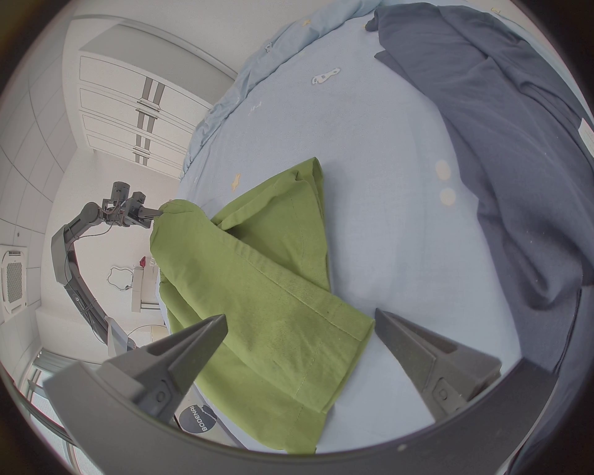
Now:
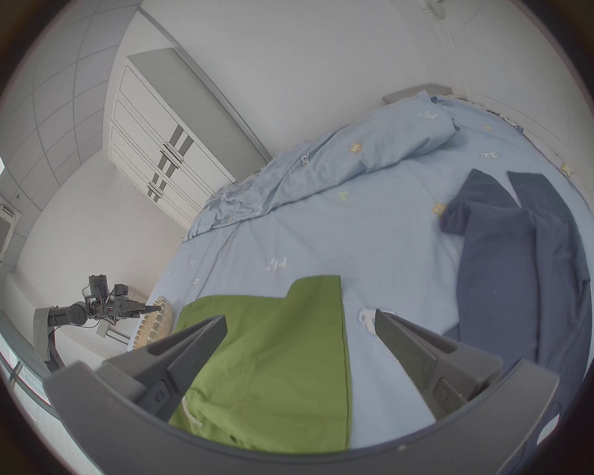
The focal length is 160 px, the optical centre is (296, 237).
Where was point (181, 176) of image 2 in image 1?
[162, 125]
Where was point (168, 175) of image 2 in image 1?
[150, 131]
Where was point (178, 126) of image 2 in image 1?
[146, 78]
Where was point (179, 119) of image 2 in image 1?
[145, 72]
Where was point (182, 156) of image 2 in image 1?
[158, 105]
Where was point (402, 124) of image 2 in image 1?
[341, 0]
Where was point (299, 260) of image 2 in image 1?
[270, 94]
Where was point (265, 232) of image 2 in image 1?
[245, 105]
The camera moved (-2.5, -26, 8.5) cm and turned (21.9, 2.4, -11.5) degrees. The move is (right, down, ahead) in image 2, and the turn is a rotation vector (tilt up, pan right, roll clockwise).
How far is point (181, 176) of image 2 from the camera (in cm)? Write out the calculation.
Match in image 1: (162, 125)
Lens distortion: too large to triangulate
Depth ≈ 128.8 cm
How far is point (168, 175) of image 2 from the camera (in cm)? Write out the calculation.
Match in image 1: (150, 131)
Lens distortion: too large to triangulate
Depth ≈ 130.9 cm
